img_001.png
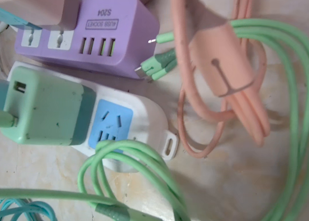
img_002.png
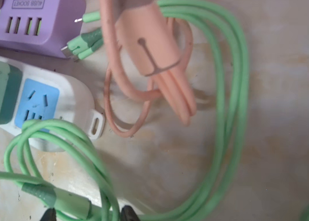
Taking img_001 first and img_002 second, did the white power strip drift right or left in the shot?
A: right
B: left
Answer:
B
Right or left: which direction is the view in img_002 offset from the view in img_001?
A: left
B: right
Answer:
B
